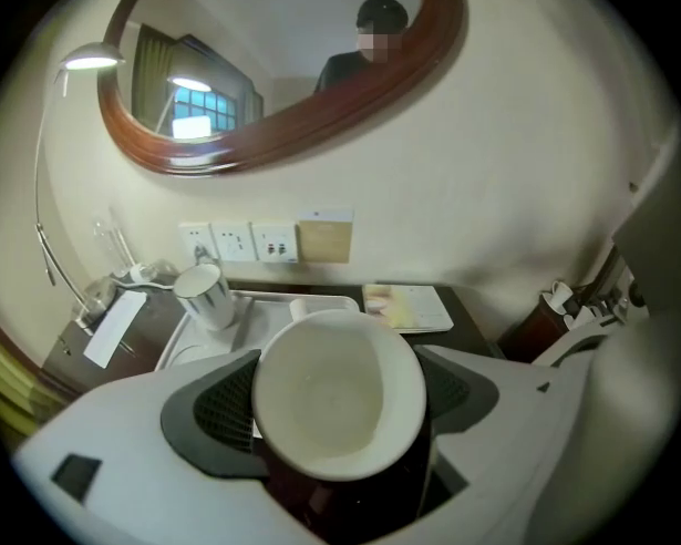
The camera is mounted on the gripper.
camera range to the surface at (435,317): 313 millimetres.
line length the surface at (455,336) to the surface at (435,317): 58 millimetres.
farther one between the surface at (426,294) and the surface at (455,336): The surface at (426,294).
closer to camera (the surface at (295,228) vs the surface at (442,299)): The surface at (295,228).
